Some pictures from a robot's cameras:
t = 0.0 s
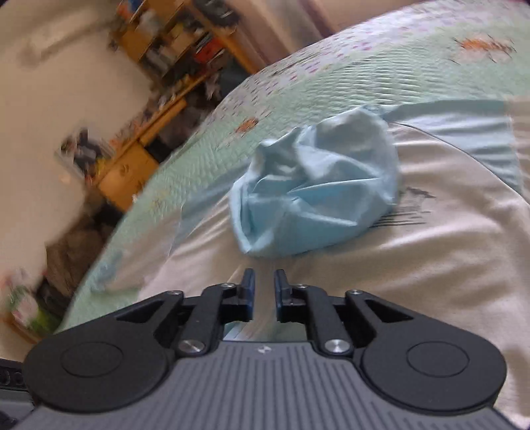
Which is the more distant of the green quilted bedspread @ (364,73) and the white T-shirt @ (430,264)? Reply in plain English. Depth comparison of the green quilted bedspread @ (364,73) and the white T-shirt @ (430,264): the farther is the green quilted bedspread.
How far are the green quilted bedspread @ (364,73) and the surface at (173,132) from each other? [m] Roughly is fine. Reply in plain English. The green quilted bedspread @ (364,73) and the surface at (173,132) are 1.93 m apart.
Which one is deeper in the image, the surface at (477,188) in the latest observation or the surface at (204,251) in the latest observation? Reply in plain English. Depth comparison of the surface at (204,251) in the latest observation and the surface at (477,188) in the latest observation: the farther is the surface at (204,251) in the latest observation.
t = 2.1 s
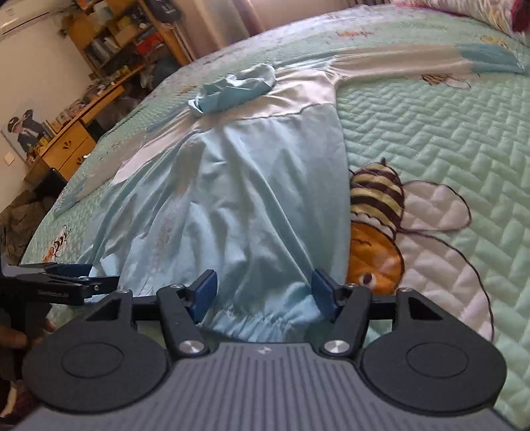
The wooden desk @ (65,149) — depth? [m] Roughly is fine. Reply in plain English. Seen from the camera, the wooden desk @ (65,149) lies at a depth of 1.23 m.
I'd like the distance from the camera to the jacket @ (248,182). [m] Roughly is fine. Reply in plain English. The depth of the jacket @ (248,182) is 0.22 m.
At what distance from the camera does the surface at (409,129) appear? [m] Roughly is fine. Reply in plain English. The surface at (409,129) appears at a camera distance of 0.19 m.
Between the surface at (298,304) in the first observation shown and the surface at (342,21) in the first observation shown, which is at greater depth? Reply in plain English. Between the surface at (298,304) in the first observation shown and the surface at (342,21) in the first observation shown, the one lying at greater depth is the surface at (342,21) in the first observation shown.
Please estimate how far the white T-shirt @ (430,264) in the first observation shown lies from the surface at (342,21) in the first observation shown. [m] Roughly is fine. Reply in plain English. The distance from the white T-shirt @ (430,264) in the first observation shown to the surface at (342,21) in the first observation shown is 2.21 m.
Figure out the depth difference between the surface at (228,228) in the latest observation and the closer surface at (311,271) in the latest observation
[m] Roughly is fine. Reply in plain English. The camera's distance to the surface at (228,228) in the latest observation is greater than its distance to the surface at (311,271) in the latest observation by 0.05 m.
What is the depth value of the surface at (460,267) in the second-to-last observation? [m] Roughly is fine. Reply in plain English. The distance between the camera and the surface at (460,267) in the second-to-last observation comes out to 0.11 m.
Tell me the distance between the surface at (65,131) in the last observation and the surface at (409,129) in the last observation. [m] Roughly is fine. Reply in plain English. A string stretched from the surface at (65,131) in the last observation to the surface at (409,129) in the last observation would measure 1.90 m.
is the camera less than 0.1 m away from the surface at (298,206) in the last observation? no
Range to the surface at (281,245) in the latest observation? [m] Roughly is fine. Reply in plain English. From the look of it, the surface at (281,245) in the latest observation is 0.16 m from the camera.
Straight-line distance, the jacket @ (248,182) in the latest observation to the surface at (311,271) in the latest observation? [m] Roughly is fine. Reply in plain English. The real-world distance between the jacket @ (248,182) in the latest observation and the surface at (311,271) in the latest observation is approximately 0.11 m.
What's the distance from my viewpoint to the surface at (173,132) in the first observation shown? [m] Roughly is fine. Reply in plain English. The surface at (173,132) in the first observation shown sits 1.97 m from the camera.
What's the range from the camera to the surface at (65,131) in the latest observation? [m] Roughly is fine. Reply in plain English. Along the camera's viewing axis, the surface at (65,131) in the latest observation is 1.23 m out.
